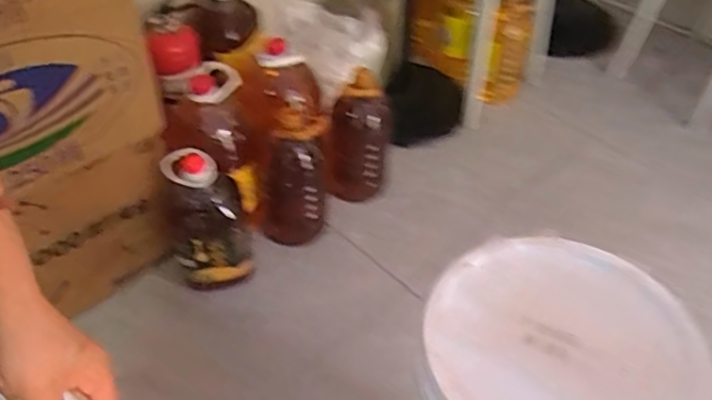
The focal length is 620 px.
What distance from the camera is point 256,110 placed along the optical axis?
4.551 feet

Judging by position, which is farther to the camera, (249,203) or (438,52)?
(438,52)

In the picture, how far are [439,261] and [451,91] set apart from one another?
726mm

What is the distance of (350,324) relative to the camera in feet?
4.558

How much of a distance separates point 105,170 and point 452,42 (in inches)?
47.46

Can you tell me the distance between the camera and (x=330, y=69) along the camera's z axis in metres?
1.715

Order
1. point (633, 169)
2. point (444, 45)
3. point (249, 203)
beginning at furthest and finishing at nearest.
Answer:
point (444, 45) > point (633, 169) > point (249, 203)

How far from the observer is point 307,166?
4.516ft

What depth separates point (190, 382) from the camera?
1312 mm

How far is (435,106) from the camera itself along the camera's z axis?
1985 mm

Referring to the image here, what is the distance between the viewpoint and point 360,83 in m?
1.454

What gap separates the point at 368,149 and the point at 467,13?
2.210 ft

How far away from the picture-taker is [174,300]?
143.2 cm

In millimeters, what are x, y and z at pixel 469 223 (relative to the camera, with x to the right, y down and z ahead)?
(300, 61, 1633)

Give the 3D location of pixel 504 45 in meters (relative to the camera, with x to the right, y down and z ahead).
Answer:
(0.455, -0.474, 1.889)

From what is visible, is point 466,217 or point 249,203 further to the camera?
point 466,217

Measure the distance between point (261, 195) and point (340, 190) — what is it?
27.2 cm

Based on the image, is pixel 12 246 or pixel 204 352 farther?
pixel 204 352

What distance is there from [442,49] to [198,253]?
115.5 cm

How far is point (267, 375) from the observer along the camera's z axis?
1.322m

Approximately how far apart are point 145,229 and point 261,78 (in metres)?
0.444

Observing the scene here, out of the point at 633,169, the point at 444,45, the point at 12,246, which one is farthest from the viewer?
the point at 444,45

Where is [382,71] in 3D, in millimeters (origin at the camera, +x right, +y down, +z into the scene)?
(83, -407, 1945)
